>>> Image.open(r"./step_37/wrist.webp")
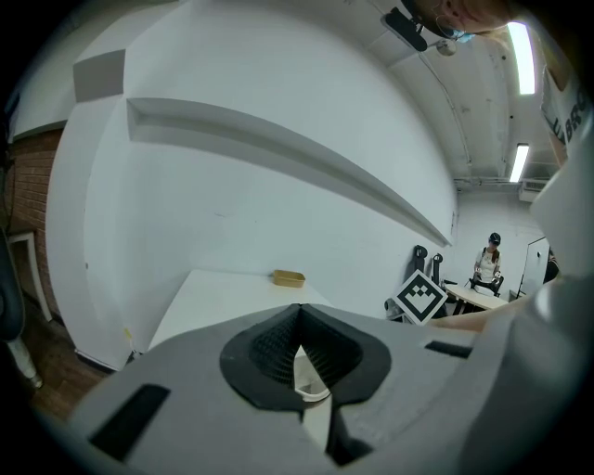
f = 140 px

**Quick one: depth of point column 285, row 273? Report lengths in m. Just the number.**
0.790

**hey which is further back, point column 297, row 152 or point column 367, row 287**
point column 367, row 287

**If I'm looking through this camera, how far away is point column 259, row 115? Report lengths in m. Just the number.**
0.505

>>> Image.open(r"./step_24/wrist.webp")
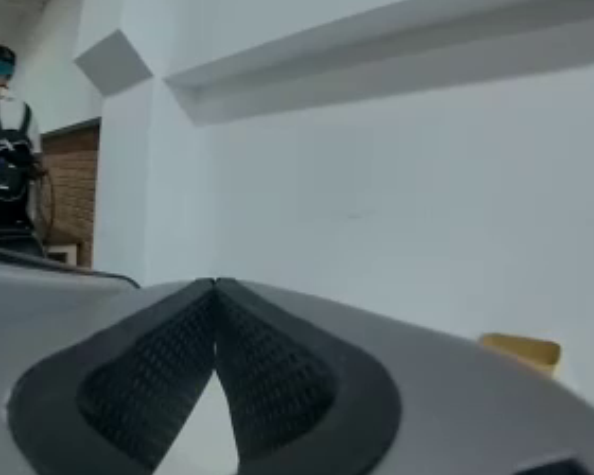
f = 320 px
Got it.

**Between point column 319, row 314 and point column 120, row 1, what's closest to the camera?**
point column 319, row 314

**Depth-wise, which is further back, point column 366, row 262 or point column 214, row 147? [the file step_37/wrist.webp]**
point column 366, row 262

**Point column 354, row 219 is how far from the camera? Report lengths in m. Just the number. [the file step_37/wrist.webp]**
1.025

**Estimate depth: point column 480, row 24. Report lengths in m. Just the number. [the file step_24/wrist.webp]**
0.632

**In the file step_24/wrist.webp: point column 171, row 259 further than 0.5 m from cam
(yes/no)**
yes

